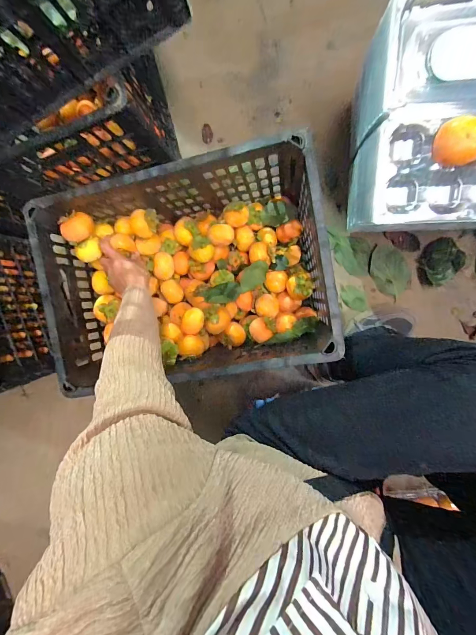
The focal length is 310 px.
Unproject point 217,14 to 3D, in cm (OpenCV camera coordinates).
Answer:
(-5.0, -71.8, 73.2)

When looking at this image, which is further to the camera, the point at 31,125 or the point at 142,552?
the point at 31,125

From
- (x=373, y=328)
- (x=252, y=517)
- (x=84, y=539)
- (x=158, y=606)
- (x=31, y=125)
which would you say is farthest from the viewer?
(x=373, y=328)

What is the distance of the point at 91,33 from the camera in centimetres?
43.3

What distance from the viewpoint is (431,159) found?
441mm

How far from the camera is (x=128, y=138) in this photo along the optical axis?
1.966 feet

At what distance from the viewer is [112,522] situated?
0.184 m

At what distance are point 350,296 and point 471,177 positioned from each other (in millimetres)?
327

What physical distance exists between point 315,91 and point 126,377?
737 mm

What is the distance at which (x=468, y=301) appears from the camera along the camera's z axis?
0.682 meters

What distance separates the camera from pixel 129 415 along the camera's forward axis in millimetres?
287

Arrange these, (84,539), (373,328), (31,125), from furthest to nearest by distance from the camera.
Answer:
(373,328) > (31,125) > (84,539)

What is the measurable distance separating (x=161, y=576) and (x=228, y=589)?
0.141ft

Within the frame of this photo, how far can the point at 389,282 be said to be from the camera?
0.704 metres

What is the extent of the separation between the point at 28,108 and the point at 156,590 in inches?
25.46

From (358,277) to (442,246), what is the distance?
0.182 m

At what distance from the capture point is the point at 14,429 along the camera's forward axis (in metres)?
0.911

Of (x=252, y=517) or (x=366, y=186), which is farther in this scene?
(x=366, y=186)

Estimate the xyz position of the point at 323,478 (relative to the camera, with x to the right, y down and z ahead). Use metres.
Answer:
(0.110, 0.207, 0.397)

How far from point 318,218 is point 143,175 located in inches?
11.39

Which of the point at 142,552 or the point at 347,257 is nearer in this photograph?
the point at 142,552

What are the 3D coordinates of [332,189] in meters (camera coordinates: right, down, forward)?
(0.224, -0.305, 0.733)

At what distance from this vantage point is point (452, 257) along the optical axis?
676 millimetres
